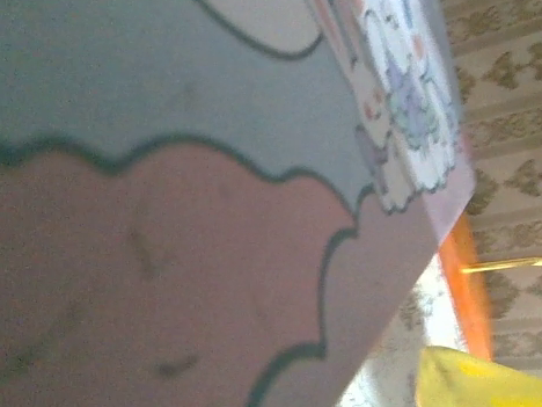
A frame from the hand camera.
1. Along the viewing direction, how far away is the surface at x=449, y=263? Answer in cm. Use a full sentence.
From where the picture was taken, the surface at x=449, y=263 is about 43 centimeters away.
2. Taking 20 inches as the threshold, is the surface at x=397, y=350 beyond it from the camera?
No.
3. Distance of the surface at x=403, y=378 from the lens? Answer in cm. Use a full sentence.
In this image, the depth of the surface at x=403, y=378 is roughly 27 centimeters.
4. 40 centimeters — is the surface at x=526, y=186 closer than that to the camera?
No.
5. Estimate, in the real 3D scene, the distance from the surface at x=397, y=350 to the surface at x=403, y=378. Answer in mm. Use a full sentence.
Taking depth into account, the surface at x=397, y=350 and the surface at x=403, y=378 are 18 millimeters apart.
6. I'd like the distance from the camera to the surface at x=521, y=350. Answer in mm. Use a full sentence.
In camera coordinates, the surface at x=521, y=350 has a depth of 558 millimeters.
